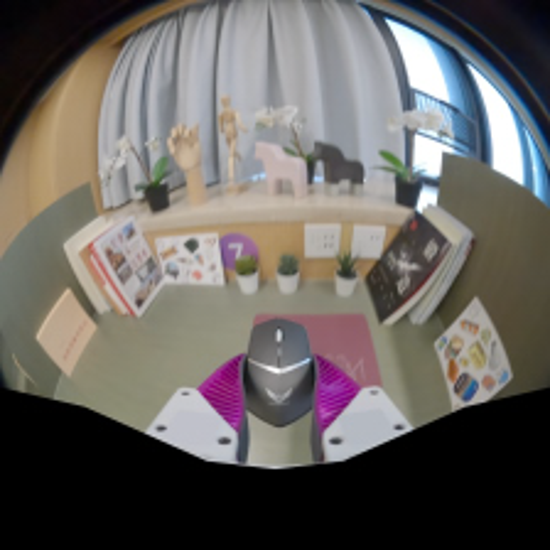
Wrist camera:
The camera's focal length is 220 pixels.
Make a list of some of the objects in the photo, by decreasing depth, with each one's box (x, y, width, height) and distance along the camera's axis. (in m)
- sticker sheet: [155, 233, 71, 52]; 0.582 m
- purple round sign: [221, 233, 37, 37]; 0.559 m
- small potted succulent: [236, 255, 22, 40]; 0.541 m
- white potted orchid: [98, 135, 71, 76]; 0.538 m
- small potted succulent: [277, 253, 23, 42]; 0.531 m
- small potted succulent: [334, 250, 24, 47]; 0.527 m
- wooden mannequin figure: [219, 96, 29, 98]; 0.515 m
- pink horse figurine: [255, 142, 52, 57]; 0.507 m
- black horse figurine: [314, 142, 49, 40]; 0.494 m
- white potted orchid: [255, 106, 62, 78]; 0.493 m
- book: [88, 216, 77, 101]; 0.469 m
- wooden hand model: [167, 125, 39, 81]; 0.456 m
- white potted orchid: [378, 108, 76, 101]; 0.436 m
- red mouse pad: [253, 314, 130, 74]; 0.420 m
- book: [366, 211, 83, 113]; 0.389 m
- book: [408, 206, 66, 118]; 0.348 m

